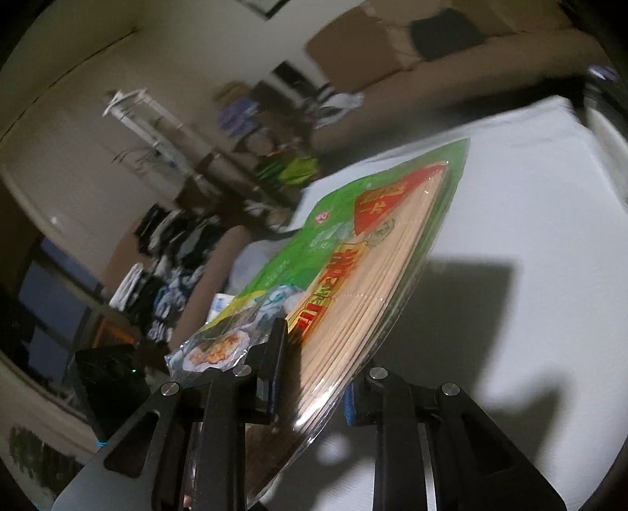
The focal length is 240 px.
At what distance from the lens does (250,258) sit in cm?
52.8

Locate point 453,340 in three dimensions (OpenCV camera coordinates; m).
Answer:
(0.171, 0.092, 0.236)

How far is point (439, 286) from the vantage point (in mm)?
286

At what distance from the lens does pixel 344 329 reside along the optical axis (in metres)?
0.095

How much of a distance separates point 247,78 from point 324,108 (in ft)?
3.553

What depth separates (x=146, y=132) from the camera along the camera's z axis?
113.3 centimetres

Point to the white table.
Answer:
(530, 243)

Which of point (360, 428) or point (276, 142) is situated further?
point (276, 142)

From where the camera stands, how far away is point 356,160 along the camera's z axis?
3.639 ft

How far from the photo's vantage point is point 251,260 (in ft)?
1.712

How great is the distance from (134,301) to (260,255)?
31.05 inches

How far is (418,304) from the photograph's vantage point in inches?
11.62

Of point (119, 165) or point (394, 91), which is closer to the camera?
point (394, 91)

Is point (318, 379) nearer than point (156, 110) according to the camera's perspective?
Yes

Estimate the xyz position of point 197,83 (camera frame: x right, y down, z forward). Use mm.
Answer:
(-952, -1535, 1506)

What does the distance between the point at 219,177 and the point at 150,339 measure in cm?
108.0

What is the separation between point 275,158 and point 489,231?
1.558 metres

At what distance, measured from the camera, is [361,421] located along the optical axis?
0.209 feet
